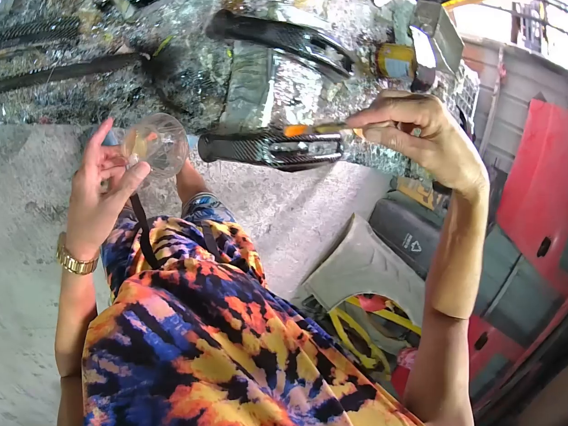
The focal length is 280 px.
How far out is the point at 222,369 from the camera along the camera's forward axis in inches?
8.76

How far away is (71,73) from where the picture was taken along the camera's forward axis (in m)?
0.294

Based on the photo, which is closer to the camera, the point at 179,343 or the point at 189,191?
the point at 179,343

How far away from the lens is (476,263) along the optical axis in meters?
0.269

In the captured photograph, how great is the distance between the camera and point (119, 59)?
13.31 inches

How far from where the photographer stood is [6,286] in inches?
31.06

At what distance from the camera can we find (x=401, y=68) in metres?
0.621

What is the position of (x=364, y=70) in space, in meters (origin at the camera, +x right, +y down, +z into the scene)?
(0.238, -0.379, 0.673)

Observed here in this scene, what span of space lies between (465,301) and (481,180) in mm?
164

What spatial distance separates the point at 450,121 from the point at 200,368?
31.4cm

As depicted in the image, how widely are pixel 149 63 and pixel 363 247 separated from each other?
1973mm

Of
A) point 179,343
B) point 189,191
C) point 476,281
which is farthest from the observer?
point 189,191

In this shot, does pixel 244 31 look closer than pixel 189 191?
Yes

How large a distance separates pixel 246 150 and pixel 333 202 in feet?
5.615

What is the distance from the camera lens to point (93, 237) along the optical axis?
0.804 ft

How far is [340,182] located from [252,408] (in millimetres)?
1860

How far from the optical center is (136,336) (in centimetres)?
22.6

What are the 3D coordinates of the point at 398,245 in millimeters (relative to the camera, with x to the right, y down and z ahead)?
(940, 257, 2124)

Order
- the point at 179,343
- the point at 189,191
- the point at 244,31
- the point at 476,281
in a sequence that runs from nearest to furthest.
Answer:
the point at 179,343 → the point at 476,281 → the point at 244,31 → the point at 189,191

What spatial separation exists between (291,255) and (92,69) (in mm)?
1790

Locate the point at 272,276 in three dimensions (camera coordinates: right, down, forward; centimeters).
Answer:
(-7.8, 45.8, 200.5)

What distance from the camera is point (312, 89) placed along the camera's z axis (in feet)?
1.280
